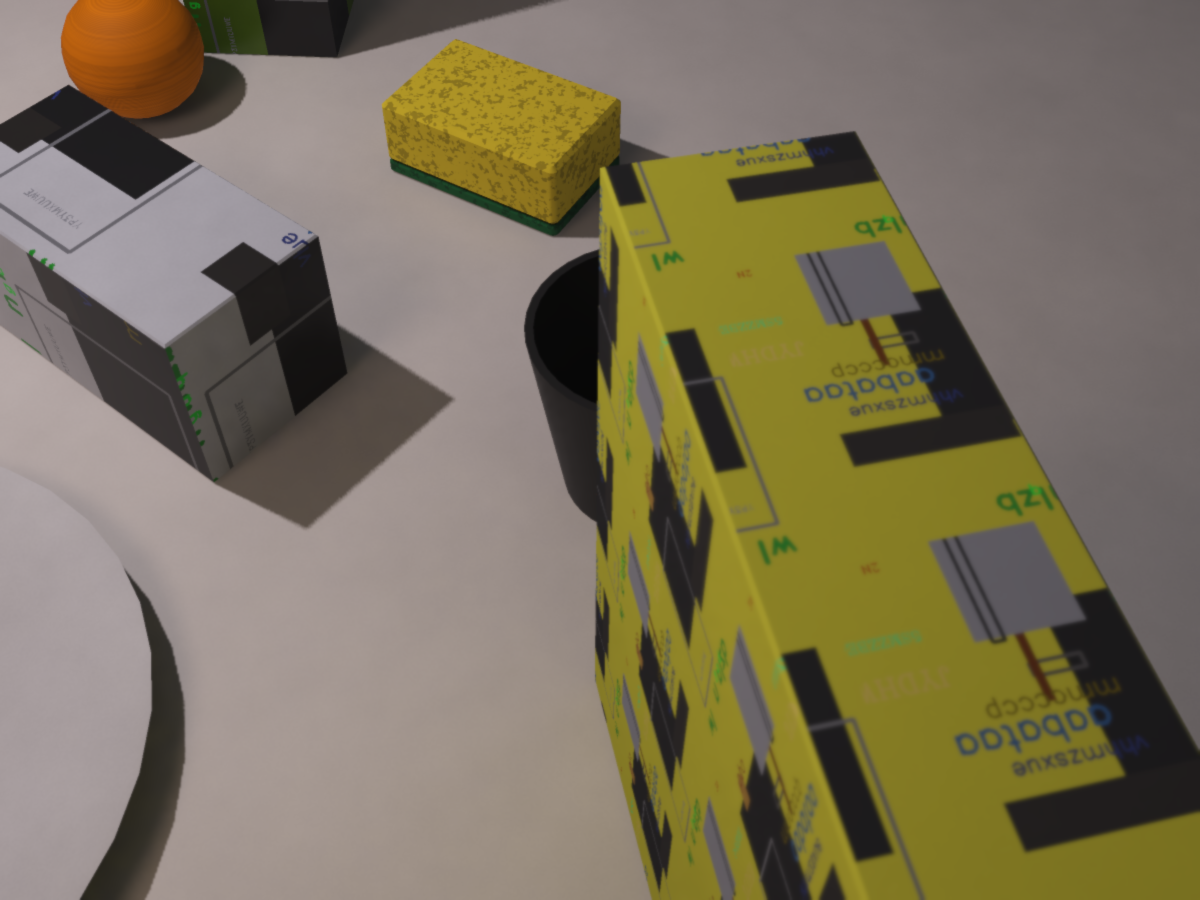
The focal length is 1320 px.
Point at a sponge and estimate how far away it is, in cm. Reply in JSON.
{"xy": [503, 135], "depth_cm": 55.5}
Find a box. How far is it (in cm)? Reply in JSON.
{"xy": [160, 282], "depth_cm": 44.7}
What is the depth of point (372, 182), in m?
0.592
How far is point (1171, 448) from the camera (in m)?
0.501
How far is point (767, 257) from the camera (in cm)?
25.2
